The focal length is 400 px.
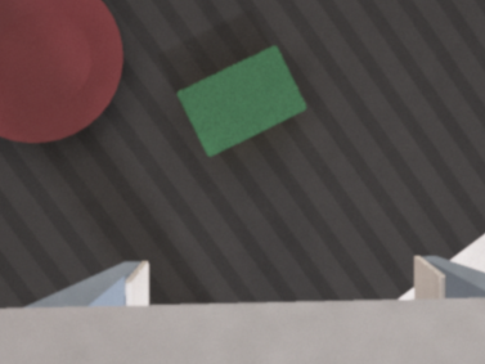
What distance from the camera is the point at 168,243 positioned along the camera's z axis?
0.454 metres

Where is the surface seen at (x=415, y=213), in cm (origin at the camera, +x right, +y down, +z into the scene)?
(19.6, 3.5, 44.8)

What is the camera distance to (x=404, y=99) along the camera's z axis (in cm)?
43.2

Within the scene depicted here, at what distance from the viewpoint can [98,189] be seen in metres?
0.447

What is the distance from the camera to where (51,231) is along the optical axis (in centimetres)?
45.3

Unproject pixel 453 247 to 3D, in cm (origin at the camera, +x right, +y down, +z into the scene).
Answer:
(24.1, 7.4, 45.2)

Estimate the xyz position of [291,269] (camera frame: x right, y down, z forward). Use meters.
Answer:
(0.056, 0.096, 0.456)

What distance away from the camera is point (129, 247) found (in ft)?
1.490

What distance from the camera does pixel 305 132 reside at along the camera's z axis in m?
0.438

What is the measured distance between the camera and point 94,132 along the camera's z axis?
43.9 centimetres

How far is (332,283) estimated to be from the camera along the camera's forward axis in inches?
18.02

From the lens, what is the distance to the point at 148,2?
0.422m
